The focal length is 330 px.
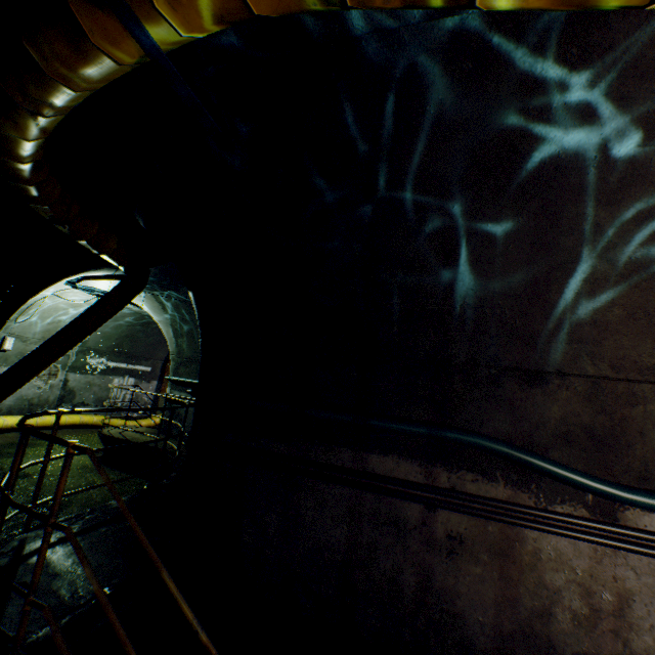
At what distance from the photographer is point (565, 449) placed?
262cm

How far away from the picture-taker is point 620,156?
206cm

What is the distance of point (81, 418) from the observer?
460 inches

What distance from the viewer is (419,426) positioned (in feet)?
9.37

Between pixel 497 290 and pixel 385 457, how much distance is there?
1770 millimetres

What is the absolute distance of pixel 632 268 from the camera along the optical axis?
238cm

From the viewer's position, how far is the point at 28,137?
8.25 ft

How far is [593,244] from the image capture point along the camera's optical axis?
7.83 feet

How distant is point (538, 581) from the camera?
2.51m

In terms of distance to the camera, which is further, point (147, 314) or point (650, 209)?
point (147, 314)

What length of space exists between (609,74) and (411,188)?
1203mm

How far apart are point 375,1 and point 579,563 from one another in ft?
12.0

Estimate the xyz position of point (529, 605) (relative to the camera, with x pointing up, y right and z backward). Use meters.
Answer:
(-2.12, 1.54, -2.50)

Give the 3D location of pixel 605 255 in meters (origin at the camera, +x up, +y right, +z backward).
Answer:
(0.53, 2.03, -2.40)

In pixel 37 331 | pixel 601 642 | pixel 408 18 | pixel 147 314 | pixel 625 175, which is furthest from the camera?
pixel 147 314

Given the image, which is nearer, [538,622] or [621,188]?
[621,188]

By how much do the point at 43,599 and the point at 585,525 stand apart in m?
4.14

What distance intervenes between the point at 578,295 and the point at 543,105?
54.5 inches

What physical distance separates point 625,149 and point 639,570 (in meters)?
2.90

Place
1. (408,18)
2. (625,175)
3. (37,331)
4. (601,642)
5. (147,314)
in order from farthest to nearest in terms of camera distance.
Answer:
1. (147,314)
2. (37,331)
3. (601,642)
4. (625,175)
5. (408,18)

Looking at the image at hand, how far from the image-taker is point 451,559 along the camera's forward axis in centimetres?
270

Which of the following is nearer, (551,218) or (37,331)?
(551,218)

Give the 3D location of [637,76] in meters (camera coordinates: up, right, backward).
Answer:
(1.37, 1.68, -1.78)
